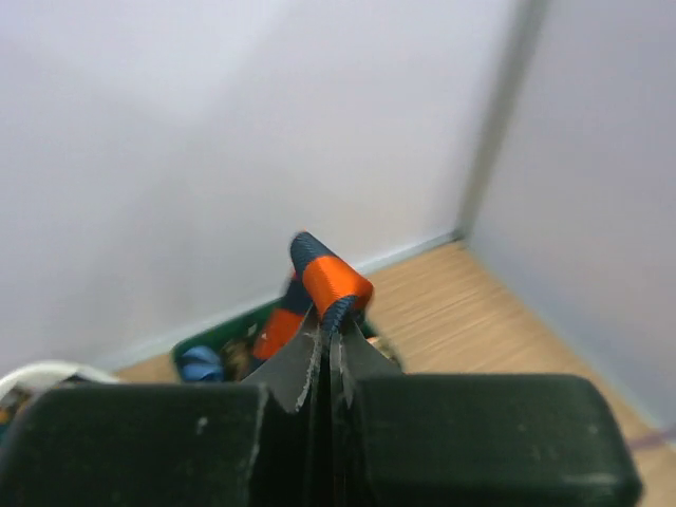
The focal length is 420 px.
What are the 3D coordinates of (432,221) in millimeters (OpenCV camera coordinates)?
(213, -78, 942)

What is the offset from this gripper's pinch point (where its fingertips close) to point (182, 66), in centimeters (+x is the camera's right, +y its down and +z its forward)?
(-17.7, -23.6, 32.4)

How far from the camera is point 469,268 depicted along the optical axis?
2.947ft

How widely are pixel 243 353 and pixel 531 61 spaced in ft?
2.23

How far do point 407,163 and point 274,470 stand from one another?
0.77m

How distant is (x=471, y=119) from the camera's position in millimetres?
784

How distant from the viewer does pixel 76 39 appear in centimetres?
40.9

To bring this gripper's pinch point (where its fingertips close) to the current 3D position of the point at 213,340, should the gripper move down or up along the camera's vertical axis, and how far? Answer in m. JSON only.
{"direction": "down", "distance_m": 0.116}

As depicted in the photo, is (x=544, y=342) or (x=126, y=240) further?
(x=544, y=342)

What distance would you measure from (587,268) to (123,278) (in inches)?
30.81

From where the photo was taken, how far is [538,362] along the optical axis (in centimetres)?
73.8

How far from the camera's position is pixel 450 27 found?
24.41 inches

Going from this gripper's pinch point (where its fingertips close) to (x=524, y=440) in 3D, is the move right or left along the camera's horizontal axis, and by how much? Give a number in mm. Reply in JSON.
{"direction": "right", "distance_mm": 18}

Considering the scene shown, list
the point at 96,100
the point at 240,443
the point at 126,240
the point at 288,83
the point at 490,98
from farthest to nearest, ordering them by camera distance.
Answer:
1. the point at 490,98
2. the point at 126,240
3. the point at 288,83
4. the point at 96,100
5. the point at 240,443

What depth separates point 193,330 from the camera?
772mm

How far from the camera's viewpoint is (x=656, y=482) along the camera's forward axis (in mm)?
608

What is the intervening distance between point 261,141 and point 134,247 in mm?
243

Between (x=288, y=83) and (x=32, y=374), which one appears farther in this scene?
(x=32, y=374)

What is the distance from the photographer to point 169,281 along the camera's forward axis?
2.238ft

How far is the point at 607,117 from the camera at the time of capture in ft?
2.04

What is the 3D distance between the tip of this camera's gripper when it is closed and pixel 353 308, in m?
0.02

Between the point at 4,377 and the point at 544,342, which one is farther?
the point at 544,342

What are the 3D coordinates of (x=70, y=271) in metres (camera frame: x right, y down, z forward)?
(-0.380, 0.023, 0.582)

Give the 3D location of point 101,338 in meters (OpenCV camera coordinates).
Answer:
(-0.400, 0.140, 0.694)

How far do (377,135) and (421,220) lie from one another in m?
0.28

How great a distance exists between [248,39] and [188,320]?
49.9cm

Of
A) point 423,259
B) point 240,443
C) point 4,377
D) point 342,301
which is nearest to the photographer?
point 240,443
